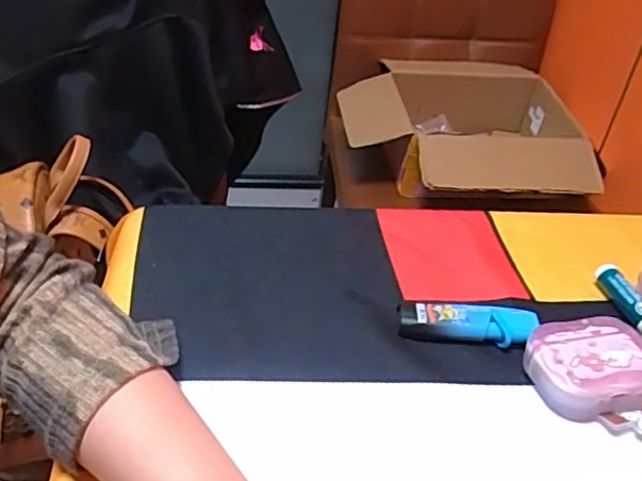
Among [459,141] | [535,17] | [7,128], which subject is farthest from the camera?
[535,17]

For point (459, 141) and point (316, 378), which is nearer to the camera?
point (316, 378)

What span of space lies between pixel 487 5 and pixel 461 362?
1019 mm

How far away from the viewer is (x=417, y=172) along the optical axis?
1017 millimetres

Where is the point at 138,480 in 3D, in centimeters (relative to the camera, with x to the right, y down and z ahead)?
(-7.3, 9.7, 25.3)

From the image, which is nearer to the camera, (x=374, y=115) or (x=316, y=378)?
(x=316, y=378)

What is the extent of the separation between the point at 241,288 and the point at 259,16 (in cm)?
58.3

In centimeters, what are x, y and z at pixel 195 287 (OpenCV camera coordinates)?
(-8.1, 3.1, 40.8)

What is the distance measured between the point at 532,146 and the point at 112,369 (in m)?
0.87

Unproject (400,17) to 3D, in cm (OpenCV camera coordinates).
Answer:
(15.4, -43.1, 124.3)

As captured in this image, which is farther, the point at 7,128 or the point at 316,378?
the point at 7,128

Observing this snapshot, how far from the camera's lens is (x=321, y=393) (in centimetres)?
35.7

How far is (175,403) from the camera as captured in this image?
0.956ft

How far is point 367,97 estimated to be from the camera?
107.5 centimetres

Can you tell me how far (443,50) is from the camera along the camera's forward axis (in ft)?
4.15

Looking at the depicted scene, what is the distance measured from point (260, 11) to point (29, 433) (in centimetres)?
61.4

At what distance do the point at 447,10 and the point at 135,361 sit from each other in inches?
43.43

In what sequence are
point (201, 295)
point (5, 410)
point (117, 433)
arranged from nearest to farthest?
1. point (117, 433)
2. point (201, 295)
3. point (5, 410)

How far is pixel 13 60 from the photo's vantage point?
0.71 metres

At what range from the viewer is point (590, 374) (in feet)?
1.12

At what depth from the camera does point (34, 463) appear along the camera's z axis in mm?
569

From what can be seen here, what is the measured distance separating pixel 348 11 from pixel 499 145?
18.32 inches

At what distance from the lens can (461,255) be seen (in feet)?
1.48
